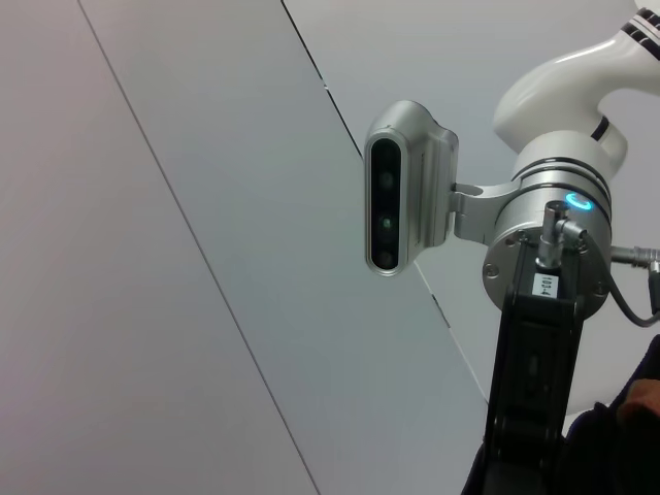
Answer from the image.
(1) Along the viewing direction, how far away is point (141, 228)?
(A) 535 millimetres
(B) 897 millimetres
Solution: (A)
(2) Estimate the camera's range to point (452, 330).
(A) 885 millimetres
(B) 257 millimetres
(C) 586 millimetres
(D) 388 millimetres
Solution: (A)
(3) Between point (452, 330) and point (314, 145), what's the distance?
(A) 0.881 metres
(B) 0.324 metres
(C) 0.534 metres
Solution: (B)
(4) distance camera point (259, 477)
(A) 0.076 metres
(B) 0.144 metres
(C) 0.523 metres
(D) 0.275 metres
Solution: (C)
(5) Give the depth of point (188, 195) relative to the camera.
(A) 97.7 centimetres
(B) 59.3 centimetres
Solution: (B)
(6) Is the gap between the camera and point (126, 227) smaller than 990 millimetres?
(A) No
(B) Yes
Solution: (B)
